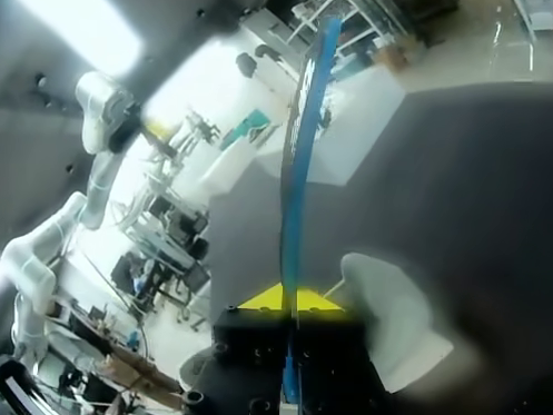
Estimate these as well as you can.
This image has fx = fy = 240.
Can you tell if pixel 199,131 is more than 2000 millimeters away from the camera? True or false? false
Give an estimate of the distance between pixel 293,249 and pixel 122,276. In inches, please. 191.9 inches
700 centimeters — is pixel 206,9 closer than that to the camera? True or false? true
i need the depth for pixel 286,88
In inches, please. 173.0 inches
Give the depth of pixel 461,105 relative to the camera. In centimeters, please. 27.4 centimeters
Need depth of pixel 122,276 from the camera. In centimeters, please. 371.1 centimeters
